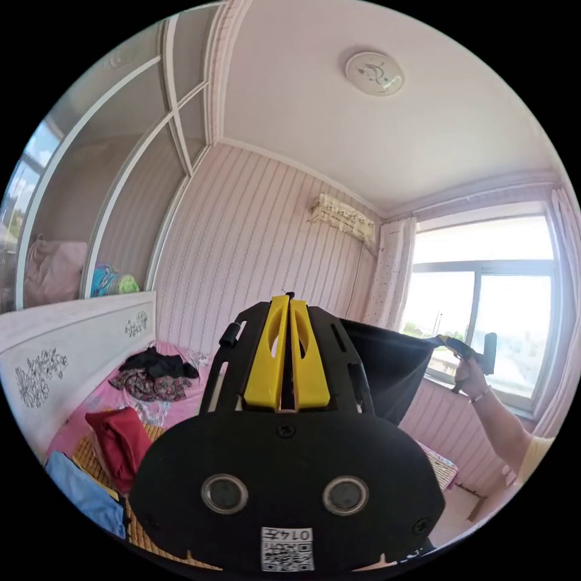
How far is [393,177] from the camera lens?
4.168 ft

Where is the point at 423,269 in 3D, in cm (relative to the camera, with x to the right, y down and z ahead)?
(144.6, -30.9, 152.2)

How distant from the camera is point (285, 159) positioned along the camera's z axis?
1529 millimetres

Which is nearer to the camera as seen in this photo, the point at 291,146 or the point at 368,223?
the point at 291,146

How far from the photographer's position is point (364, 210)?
1877mm

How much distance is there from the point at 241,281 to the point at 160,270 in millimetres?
867

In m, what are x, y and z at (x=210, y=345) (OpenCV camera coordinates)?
(-0.838, 0.499, 1.585)

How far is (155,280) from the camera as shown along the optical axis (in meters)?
1.385

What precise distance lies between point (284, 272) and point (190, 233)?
3.366 feet

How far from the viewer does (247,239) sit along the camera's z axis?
1.576 meters

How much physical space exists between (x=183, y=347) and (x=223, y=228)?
1.279m

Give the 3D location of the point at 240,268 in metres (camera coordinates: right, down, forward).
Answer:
(-0.504, -0.279, 1.589)

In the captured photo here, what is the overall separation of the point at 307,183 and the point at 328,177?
26.8cm

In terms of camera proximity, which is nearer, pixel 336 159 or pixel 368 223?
pixel 336 159

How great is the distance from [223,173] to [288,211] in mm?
823

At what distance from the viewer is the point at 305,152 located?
4.501 ft

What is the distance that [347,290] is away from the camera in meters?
1.933

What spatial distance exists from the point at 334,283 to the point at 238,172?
1.618m

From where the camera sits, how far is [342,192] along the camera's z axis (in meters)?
1.774

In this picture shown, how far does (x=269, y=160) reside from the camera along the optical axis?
5.004ft
